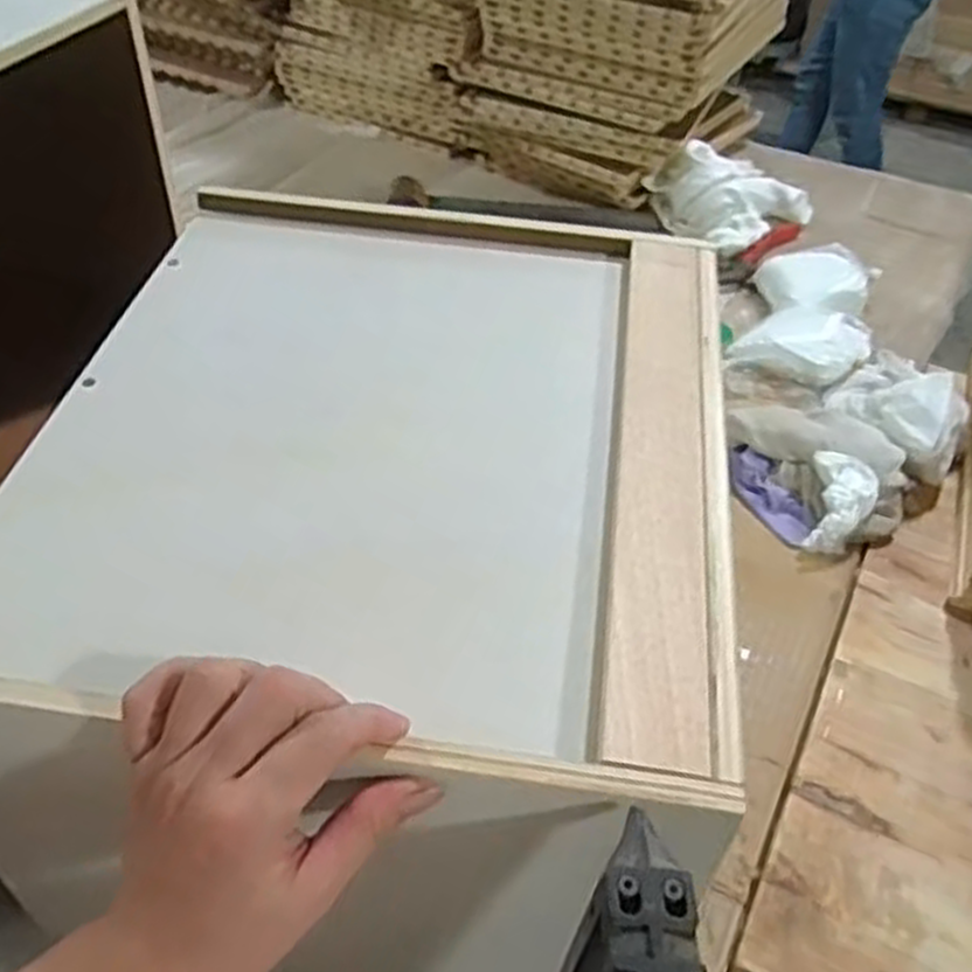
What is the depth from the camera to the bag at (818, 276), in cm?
103.2
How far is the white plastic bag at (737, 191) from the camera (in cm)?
115.3
